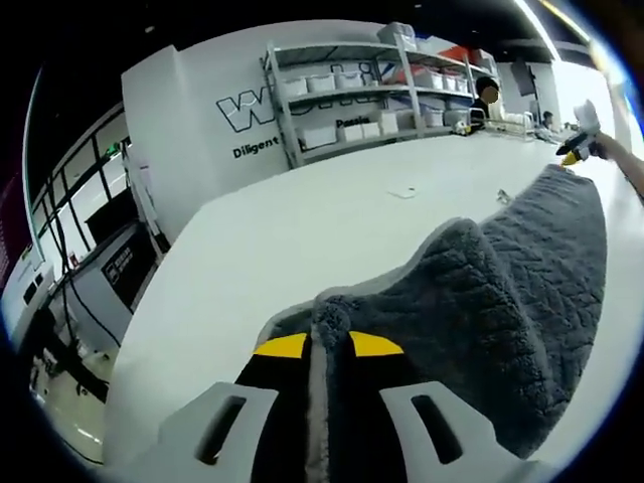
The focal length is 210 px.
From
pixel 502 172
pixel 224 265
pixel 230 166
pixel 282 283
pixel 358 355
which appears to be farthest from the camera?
pixel 230 166

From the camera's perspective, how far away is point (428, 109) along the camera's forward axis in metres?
2.729

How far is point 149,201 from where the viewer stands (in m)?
1.527

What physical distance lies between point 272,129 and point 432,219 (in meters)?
2.424

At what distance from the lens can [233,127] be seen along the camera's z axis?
199.5cm

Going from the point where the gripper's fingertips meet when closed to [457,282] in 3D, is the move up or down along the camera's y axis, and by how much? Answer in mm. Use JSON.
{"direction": "up", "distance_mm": 25}

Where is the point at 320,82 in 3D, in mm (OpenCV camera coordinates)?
(-63, -1654, 1771)

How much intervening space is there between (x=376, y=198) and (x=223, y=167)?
2.293 metres

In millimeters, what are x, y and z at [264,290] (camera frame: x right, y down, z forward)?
(-62, 49, 202)

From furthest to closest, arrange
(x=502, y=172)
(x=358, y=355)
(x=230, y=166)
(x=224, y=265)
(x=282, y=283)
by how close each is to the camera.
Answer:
(x=230, y=166), (x=502, y=172), (x=224, y=265), (x=282, y=283), (x=358, y=355)

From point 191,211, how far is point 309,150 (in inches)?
58.17

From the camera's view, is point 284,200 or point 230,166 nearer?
point 284,200

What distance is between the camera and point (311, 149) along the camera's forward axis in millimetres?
2020

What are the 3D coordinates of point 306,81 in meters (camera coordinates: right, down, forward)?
(-0.209, -1.659, 1.751)

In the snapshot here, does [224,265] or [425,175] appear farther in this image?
[425,175]

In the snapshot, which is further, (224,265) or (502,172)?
(502,172)

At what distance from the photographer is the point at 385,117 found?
2.192 m

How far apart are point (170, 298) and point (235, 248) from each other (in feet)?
0.418

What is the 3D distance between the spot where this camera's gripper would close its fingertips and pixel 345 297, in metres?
0.023

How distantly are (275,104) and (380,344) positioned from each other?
8.433 ft

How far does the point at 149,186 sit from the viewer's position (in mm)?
1585

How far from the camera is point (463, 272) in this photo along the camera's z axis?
0.371 ft

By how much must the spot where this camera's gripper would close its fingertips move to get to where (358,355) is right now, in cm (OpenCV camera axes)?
(1.7, 0.0, -4.0)

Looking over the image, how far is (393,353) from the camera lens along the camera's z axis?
0.084 meters

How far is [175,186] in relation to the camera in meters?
1.867

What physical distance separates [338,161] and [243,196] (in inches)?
14.32

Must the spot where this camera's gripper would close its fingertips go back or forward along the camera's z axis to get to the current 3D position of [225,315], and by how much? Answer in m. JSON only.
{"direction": "forward", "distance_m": 0.055}
